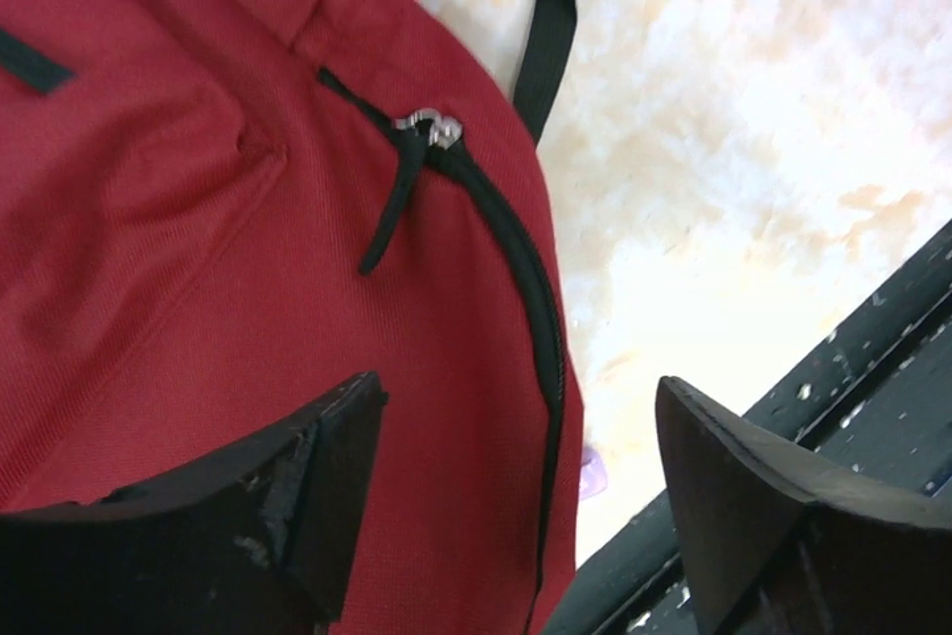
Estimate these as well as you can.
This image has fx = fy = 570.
<question>vertically in the picture, does the black strap seen at <541, 72> go down or up to reach the red fabric seen at <164, 191>?</question>
<answer>Down</answer>
<question>With the black strap seen at <541, 72> as reference, answer right or left: where is the red fabric seen at <164, 191> in the image?</question>
<answer>Left</answer>
<question>Looking at this image, if the gripper moves 100 millimeters forward, will the fingertips stop short of the red fabric seen at <164, 191>? Return a boolean.</question>
<answer>False</answer>
<question>The red fabric seen at <164, 191> is where the black strap seen at <541, 72> needs to go. Does it have to move closer to the camera or farther from the camera?</question>
<answer>Closer</answer>
